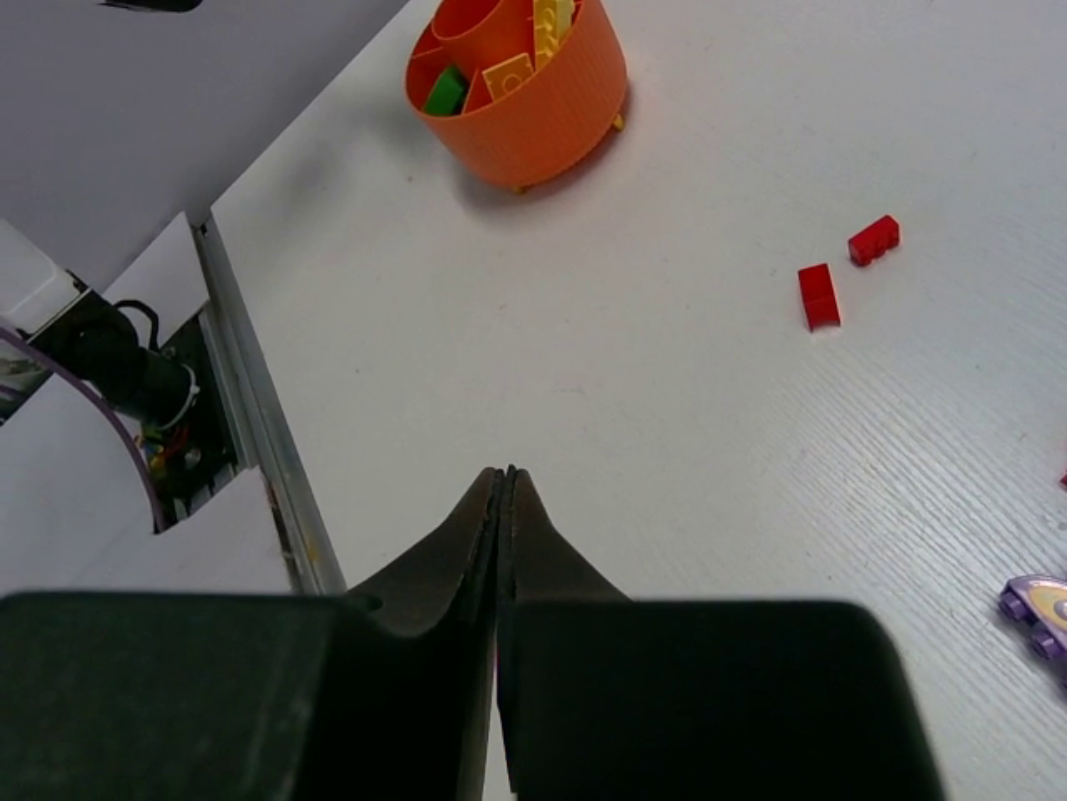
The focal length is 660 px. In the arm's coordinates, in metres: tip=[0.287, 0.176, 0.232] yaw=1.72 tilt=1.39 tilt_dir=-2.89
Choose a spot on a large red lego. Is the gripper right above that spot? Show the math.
Large red lego: at (879, 237)
Where the gripper would land: (726, 626)
Offset right in the picture ≈ 0.110 m
Offset up in the picture ≈ 0.186 m
Picture right, in the arm's axes = (cos(yaw), sin(yaw)) = (cos(1.72), sin(1.72)) = (-0.149, 0.989)
Picture up, in the arm's axes = (-sin(yaw), cos(yaw)) = (-0.989, -0.149)
Move = offset right × picture right + offset up × picture up = 0.110 × (-0.149, 0.989) + 0.186 × (-0.989, -0.149) = (-0.200, 0.081) m
Goal = tip + move = (0.287, 0.176) + (-0.200, 0.081) = (0.087, 0.257) m
Length of the move = √((-0.200)² + 0.081²) = 0.216 m
Lined up (within 0.02 m)? 0.216 ≥ 0.02, so no
